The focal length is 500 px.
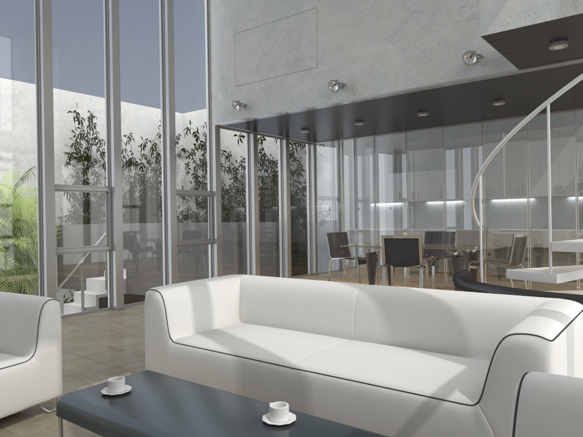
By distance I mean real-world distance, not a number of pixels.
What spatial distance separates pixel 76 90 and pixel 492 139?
6.20m

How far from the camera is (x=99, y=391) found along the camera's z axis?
2318 millimetres

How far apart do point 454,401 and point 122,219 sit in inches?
220

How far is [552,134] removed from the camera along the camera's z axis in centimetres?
759

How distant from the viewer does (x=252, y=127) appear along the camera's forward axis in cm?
844

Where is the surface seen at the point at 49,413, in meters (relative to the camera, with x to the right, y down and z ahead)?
(-1.48, 1.19, 3.09)

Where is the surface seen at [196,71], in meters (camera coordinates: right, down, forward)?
(-1.49, -2.31, 7.93)

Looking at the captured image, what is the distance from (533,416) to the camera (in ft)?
4.64

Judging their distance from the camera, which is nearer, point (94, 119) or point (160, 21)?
point (94, 119)

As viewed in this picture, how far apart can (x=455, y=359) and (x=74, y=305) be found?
5055mm

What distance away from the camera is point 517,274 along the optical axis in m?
3.35

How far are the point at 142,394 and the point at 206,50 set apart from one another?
6831 mm

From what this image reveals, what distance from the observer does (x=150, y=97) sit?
23.7 feet

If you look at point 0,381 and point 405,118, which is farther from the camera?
point 405,118

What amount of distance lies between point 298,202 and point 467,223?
325 cm

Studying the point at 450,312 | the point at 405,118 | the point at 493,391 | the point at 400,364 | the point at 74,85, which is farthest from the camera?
the point at 405,118

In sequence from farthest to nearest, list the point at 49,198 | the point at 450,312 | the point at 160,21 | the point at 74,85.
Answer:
the point at 160,21 > the point at 74,85 > the point at 49,198 > the point at 450,312

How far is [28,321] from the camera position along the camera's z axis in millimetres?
3050

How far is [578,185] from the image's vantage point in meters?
7.37

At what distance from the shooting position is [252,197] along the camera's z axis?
8825mm

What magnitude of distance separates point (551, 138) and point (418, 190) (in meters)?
2.23

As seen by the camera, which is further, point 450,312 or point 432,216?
point 432,216

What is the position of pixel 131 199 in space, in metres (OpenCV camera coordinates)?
(-2.20, -0.26, 6.96)
